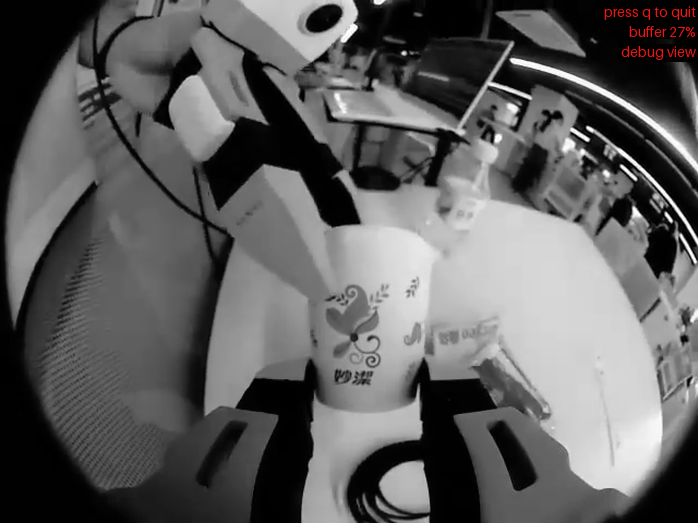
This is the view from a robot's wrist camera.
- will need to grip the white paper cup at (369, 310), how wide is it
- 0.053 m.
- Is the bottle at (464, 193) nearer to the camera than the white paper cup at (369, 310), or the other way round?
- The white paper cup.
